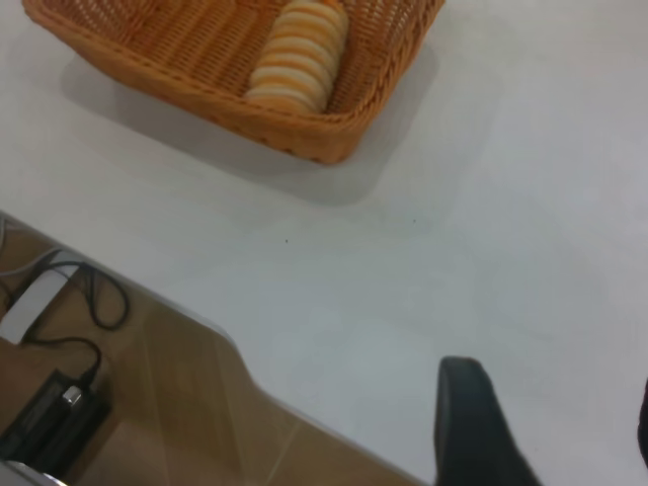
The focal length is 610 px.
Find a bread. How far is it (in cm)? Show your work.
Location: (294, 75)
Opposite edges: (266, 44), (339, 63)
Size in pixels = √((339 − 266)² + (63 − 44)²) = 75 px
Real size ≈ 6.0 cm
Distance from the camera = focal length × real size / size in pixels = 610 × 6.0 / 75 = 48.8 cm
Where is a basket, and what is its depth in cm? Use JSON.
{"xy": [187, 53], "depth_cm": 55.6}
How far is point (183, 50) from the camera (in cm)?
55.8
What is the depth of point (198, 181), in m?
0.51
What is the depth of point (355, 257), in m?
0.48
